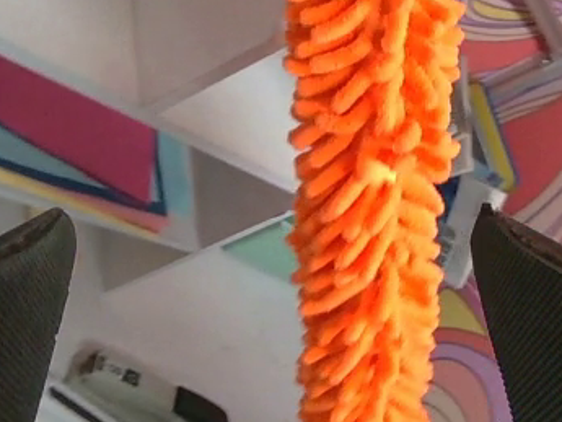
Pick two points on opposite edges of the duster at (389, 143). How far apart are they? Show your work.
Actual size: about 6.6 cm
Opposite edges: (291, 140), (459, 146)
Size in the image = sqrt((459 - 291)^2 + (146 - 140)^2) = 168 px
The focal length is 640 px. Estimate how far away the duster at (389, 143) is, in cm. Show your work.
Distance = focal length * actual size / size in the image = 640 * 6.6 / 168 = 25.1 cm
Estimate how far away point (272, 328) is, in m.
0.814
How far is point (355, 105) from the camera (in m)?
0.238
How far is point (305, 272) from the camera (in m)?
0.272
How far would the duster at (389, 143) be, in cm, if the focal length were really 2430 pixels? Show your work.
Distance = focal length * actual size / size in the image = 2430 * 6.6 / 168 = 95.5 cm
